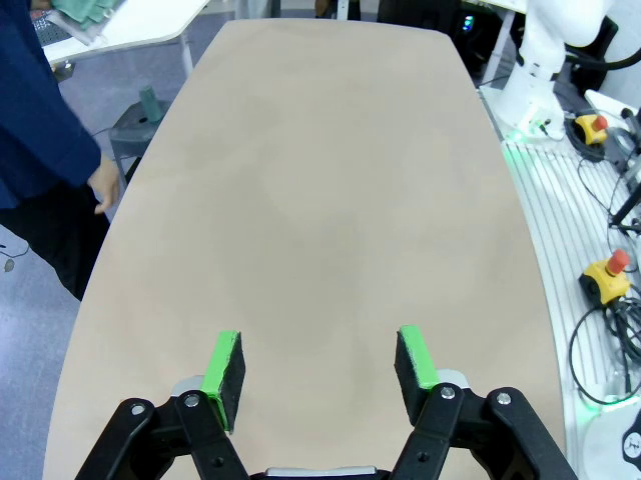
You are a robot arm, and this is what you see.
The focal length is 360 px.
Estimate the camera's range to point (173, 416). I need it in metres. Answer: 0.094 metres.
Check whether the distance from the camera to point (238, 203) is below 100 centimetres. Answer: Yes.
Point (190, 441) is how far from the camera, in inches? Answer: 3.2 inches.
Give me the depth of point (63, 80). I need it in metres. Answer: 2.358 metres.
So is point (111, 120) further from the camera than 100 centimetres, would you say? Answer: Yes.
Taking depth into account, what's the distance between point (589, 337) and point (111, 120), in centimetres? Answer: 253.8 centimetres.
